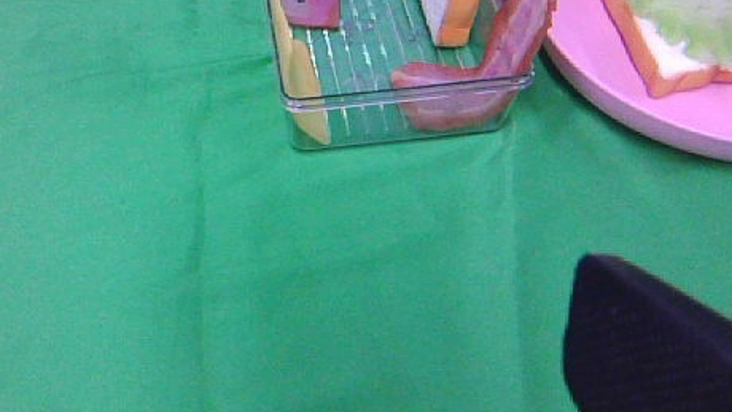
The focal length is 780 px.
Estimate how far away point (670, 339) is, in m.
0.096
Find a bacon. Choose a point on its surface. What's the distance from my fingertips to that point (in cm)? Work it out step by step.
Where the fingertips would meet: at (250, 314), depth ≈ 12.1 cm
Bacon: at (521, 24), depth ≈ 41.4 cm
Ahead = object depth - fingertip depth = 41.4 - 12.1 = 29.3 cm
Right of the fingertips ≈ 14.2 cm
Down from the fingertips ≈ -7.6 cm
Distance = √(ahead² + right² + down²) = √(29.3² + 14.2² + (-7.6)²) = 33.4 cm
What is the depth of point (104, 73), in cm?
49.0
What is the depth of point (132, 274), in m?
0.402
